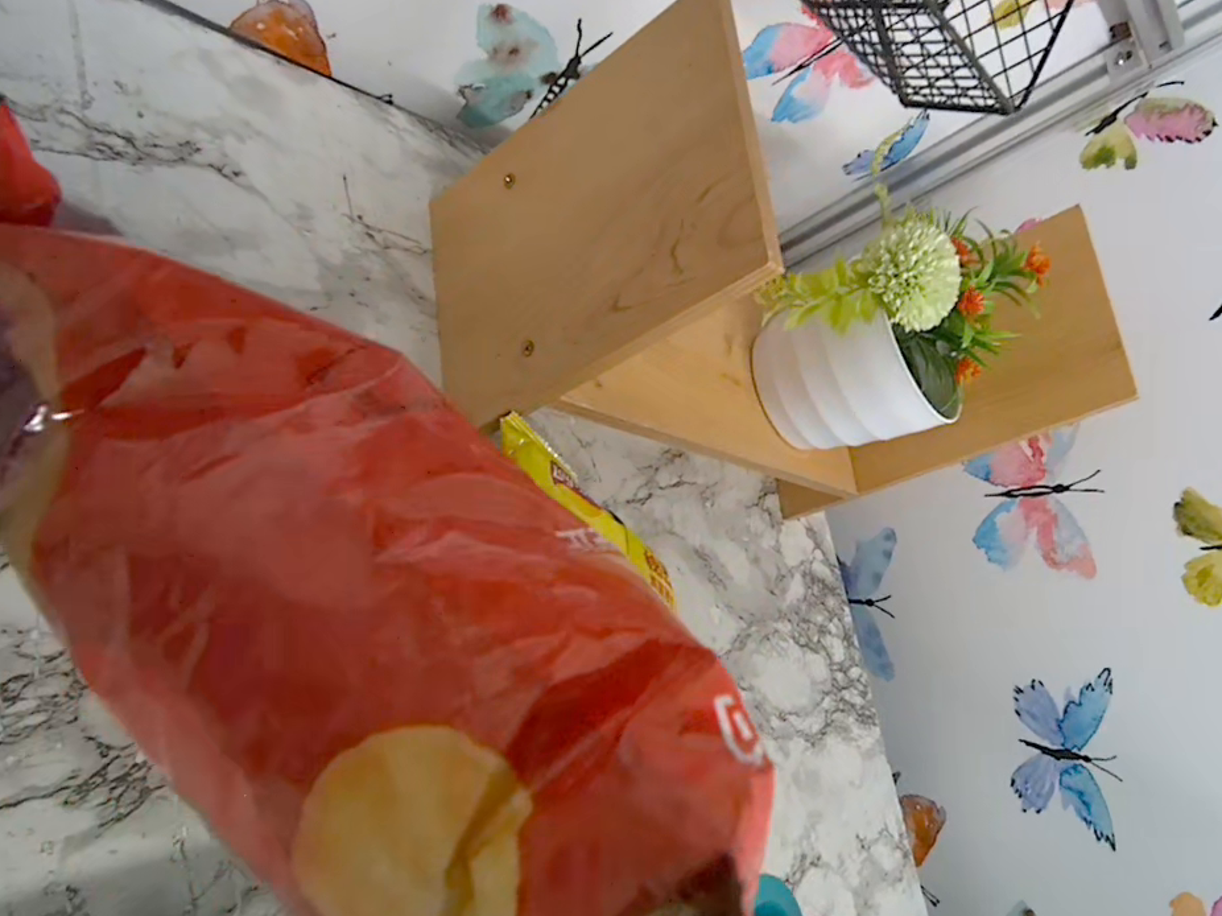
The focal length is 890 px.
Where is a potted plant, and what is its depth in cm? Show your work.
Pixel: (880, 333)
Edge pixels: (766, 410), (1031, 246)
Span in the image = sqrt((1031 - 766)^2 + (410 - 246)^2) = 312 px
Actual span ≈ 21.1 cm
Distance from the camera = focal length * actual span / span in the image = 890 * 21.1 / 312 = 60.2 cm
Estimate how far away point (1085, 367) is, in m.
0.653
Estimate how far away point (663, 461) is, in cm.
65.6
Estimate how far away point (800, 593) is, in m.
0.767
